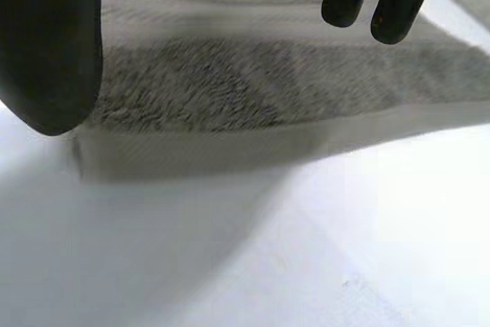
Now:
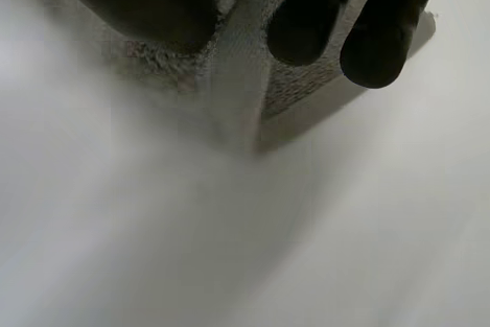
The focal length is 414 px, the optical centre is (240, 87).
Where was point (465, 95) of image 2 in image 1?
out of view
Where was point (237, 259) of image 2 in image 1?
out of view
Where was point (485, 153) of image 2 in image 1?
out of view
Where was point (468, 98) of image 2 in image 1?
out of view
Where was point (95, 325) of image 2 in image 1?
out of view
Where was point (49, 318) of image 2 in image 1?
out of view
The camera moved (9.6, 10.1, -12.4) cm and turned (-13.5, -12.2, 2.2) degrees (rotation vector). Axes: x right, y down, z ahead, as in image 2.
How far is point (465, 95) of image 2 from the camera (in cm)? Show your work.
Same point in image 1: out of view, so can't triangulate
Depth by eye ≈ 29.9 cm
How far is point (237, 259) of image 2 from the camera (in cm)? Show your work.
Same point in image 1: out of view, so can't triangulate
Depth by eye ≈ 19.7 cm
